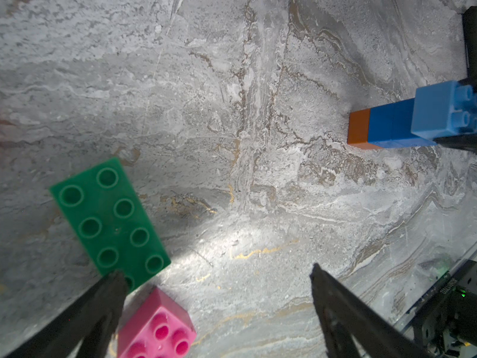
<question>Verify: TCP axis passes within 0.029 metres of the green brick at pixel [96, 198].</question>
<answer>No</answer>
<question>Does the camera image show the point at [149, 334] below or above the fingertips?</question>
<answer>Below</answer>
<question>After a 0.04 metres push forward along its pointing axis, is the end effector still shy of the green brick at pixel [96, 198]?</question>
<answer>No</answer>
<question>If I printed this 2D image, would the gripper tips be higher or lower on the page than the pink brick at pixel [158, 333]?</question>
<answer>Higher</answer>
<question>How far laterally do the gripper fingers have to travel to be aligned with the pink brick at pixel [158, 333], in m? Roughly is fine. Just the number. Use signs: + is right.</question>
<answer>-0.03</answer>
